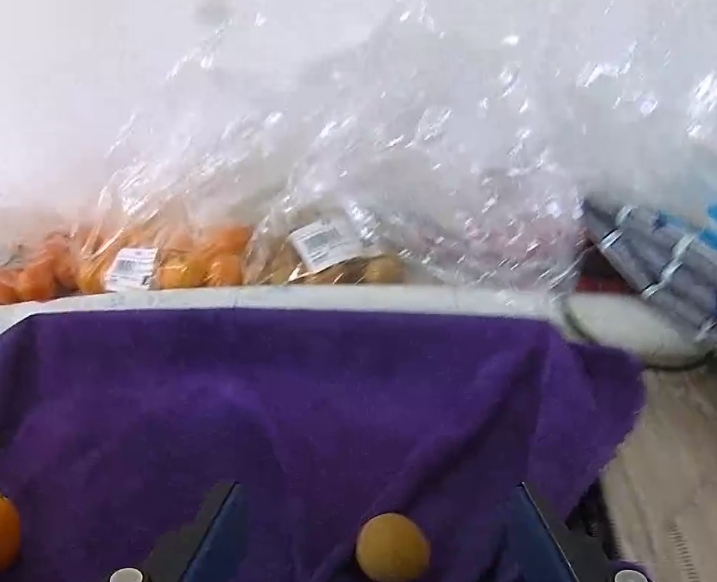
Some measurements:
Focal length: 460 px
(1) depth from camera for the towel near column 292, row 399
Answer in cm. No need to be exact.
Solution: 22
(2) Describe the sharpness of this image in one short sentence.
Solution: The image is somewhat soft and blurry.
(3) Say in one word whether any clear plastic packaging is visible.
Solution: Yes
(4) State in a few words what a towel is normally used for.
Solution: Drying or wiping things
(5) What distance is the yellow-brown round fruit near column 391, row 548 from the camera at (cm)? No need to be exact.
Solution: 13
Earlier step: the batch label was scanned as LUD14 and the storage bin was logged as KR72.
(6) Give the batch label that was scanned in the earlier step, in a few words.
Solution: LUD14
